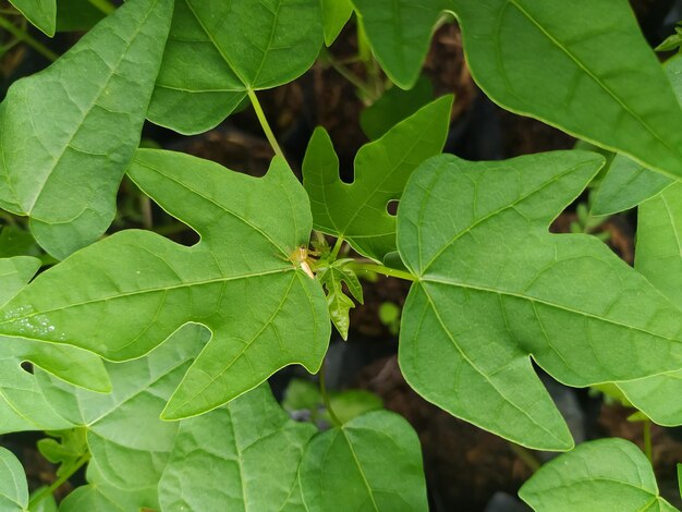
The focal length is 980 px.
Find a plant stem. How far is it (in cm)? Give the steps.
Location: (265, 124)
Opposite edges: (248, 89), (284, 159)
Size in the image = √((284 - 248)² + (159 - 89)²) = 79 px
True size ≈ 2.2 cm
Distance from the camera = focal length × true size / size in the image = 980 × 2.2 / 79 = 27.3 cm
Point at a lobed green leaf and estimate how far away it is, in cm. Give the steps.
Location: (370, 179)
Opposite edges: (320, 229), (451, 98)
Size in the image = √((451 - 320)² + (229 - 98)²) = 185 px
True size ≈ 5.0 cm
Distance from the camera = focal length × true size / size in the image = 980 × 5.0 / 185 = 26.5 cm
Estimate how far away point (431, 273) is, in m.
0.259
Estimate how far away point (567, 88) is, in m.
0.219
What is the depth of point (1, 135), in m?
0.262
